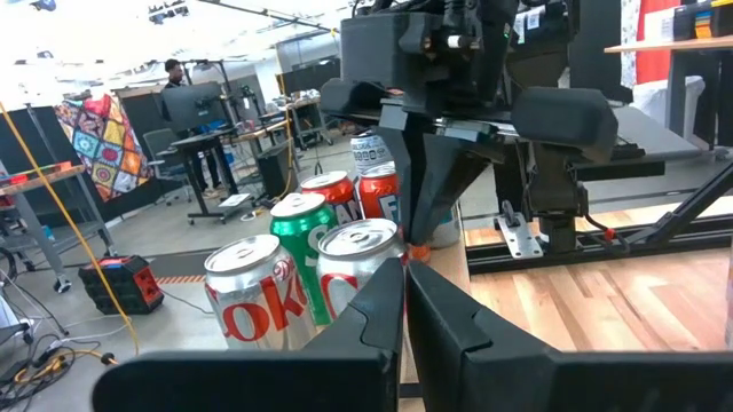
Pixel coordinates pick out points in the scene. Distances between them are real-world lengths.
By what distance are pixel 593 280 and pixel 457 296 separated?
593 mm

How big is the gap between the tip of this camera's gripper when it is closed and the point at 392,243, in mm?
124

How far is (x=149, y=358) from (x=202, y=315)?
2.640m

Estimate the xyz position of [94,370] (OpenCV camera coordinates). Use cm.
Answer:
(-155.1, 90.7, 206.5)

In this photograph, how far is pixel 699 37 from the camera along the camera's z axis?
2.122 m

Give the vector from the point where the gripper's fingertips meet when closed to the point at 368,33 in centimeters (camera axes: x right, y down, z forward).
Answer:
(-1.1, -10.1, 6.2)

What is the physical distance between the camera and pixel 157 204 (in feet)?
17.720

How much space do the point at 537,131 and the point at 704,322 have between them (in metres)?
0.467

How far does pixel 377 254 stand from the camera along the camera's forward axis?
229mm

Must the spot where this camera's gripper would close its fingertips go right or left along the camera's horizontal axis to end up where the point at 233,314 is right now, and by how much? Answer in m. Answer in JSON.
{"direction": "left", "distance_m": 0.102}

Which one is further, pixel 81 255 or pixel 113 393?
pixel 81 255

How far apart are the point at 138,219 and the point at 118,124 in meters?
1.408

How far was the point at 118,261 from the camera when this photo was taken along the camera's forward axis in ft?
8.217

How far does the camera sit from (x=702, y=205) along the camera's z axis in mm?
550

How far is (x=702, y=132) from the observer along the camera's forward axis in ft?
9.373

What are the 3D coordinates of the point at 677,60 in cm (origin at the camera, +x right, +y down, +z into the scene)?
(220.0, -106.9, 262.4)

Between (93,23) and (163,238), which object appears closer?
(163,238)

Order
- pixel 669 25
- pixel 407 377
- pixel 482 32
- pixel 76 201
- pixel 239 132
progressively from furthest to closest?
pixel 239 132, pixel 76 201, pixel 669 25, pixel 407 377, pixel 482 32

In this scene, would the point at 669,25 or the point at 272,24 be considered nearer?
the point at 669,25

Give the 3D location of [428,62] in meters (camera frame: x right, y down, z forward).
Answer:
(0.028, -0.070, 0.175)

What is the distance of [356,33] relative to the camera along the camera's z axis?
0.176 meters

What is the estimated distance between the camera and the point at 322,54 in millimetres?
5413

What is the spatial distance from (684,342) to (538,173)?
27.1 cm

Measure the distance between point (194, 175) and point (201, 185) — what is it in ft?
0.531

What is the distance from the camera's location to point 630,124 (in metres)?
1.051

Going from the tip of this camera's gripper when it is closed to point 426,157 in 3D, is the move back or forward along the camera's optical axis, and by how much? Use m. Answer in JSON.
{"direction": "forward", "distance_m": 0.117}

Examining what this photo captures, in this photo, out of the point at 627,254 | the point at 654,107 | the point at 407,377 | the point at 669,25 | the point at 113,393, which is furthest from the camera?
the point at 654,107
